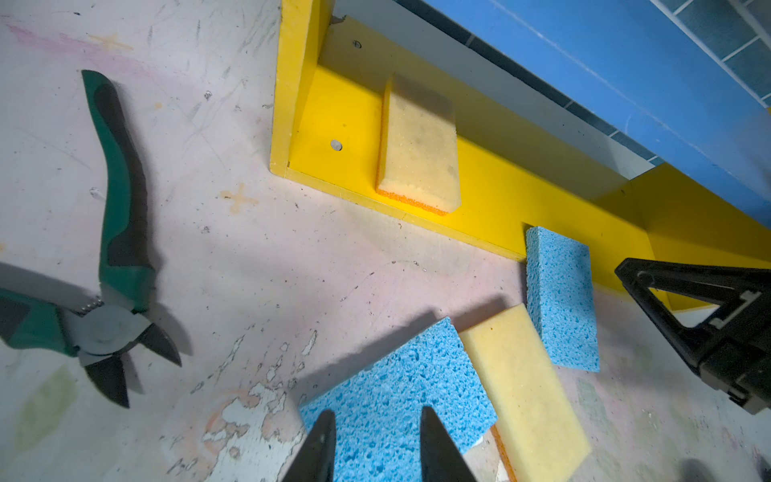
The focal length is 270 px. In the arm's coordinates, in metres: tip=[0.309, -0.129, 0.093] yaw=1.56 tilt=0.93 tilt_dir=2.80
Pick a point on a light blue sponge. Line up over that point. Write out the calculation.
Light blue sponge: pixel (396, 366)
Where the gripper would land: (321, 406)
Error right in the picture ≈ 0.049 m
Error up in the picture ≈ 0.021 m
Picture right, in the arm's axes = (cos(yaw), sin(yaw)) = (cos(1.56), sin(1.56)) = (0.011, 1.000)
Picture up, in the arm's axes = (-sin(yaw), cos(yaw)) = (-1.000, 0.011)
Move = error right * picture right + error up * picture up = 0.049 * (0.011, 1.000) + 0.021 * (-1.000, 0.011) = (-0.020, 0.049) m
Target = tip + move = (0.309, -0.129) + (-0.020, 0.049) = (0.289, -0.080) m
Length of the move = sqrt((-0.020)^2 + 0.049^2) = 0.053 m
Lined up to begin with (within 0.02 m)? 0.053 >= 0.02, so no
